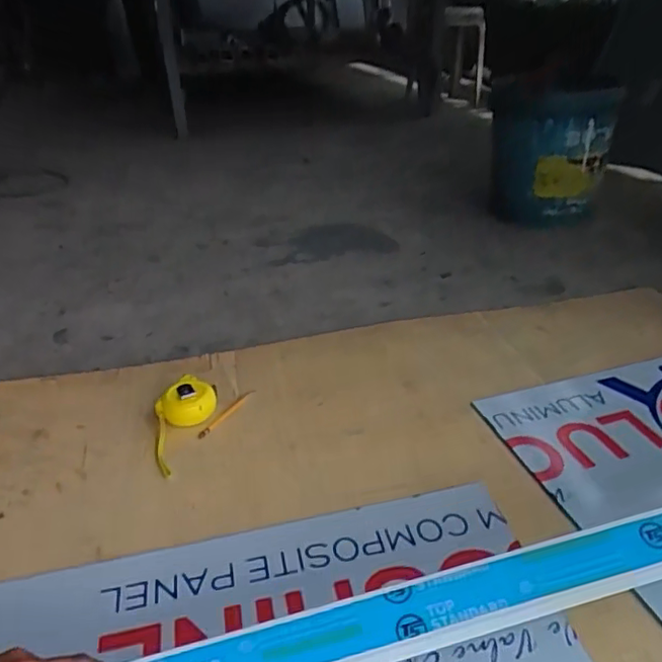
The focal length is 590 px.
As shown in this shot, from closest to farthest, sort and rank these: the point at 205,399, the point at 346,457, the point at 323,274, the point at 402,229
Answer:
the point at 346,457, the point at 205,399, the point at 323,274, the point at 402,229

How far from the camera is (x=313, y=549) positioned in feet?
2.093

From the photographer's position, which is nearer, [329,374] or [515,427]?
[515,427]

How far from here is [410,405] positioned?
838 mm

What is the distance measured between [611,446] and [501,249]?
2.186 ft

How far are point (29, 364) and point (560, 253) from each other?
3.812 ft

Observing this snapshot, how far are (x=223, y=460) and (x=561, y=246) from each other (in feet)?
3.298

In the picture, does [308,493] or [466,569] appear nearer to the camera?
[466,569]

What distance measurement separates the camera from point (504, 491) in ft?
2.288

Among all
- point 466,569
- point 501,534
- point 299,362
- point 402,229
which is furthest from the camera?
point 402,229

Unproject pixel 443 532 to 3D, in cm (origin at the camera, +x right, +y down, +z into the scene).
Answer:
(12.4, 22.2, 65.2)

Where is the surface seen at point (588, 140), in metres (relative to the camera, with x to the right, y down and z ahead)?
(0.564, -0.418, 1.298)

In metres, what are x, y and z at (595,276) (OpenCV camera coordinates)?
(0.510, -0.104, 1.142)

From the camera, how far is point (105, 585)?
0.614m

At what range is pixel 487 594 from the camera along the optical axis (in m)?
0.490

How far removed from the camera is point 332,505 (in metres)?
0.695

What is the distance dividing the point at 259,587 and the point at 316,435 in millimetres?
238

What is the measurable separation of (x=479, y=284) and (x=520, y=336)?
19.7cm

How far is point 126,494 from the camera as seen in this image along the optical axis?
725 millimetres

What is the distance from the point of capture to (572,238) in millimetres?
1402

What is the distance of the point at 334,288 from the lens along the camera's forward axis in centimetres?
121.2

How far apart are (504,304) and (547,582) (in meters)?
0.702
